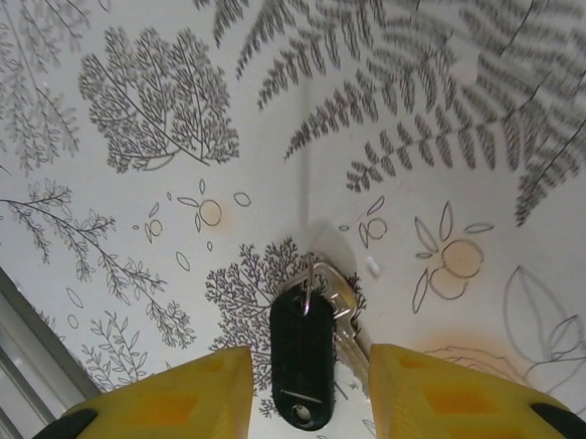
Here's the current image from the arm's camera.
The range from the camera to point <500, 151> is 3.8 in.
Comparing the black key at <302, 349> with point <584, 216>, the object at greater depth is the black key at <302, 349>.
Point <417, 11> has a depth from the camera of 4.0 in.
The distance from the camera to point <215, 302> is 5.6 in.
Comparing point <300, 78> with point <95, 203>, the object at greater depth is point <95, 203>.
